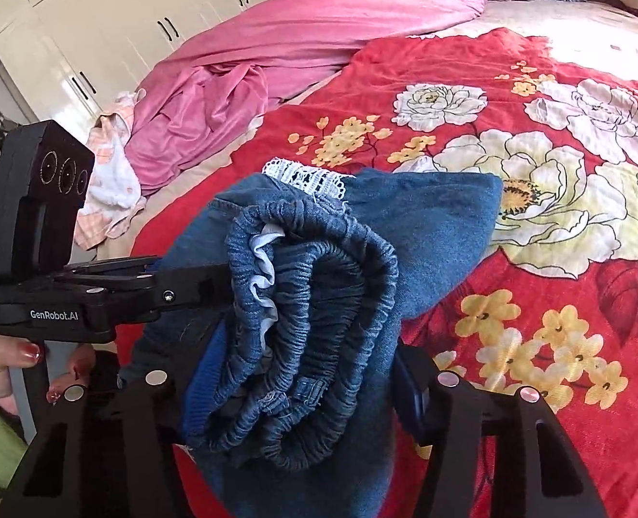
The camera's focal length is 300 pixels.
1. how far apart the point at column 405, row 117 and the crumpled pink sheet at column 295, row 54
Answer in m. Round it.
0.46
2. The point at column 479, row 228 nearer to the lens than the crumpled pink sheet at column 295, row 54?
yes
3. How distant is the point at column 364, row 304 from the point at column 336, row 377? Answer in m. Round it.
0.03
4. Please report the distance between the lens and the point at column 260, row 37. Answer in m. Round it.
0.54
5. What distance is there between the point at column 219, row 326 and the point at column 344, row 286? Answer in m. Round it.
0.05
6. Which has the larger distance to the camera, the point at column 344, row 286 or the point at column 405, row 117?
point at column 405, row 117
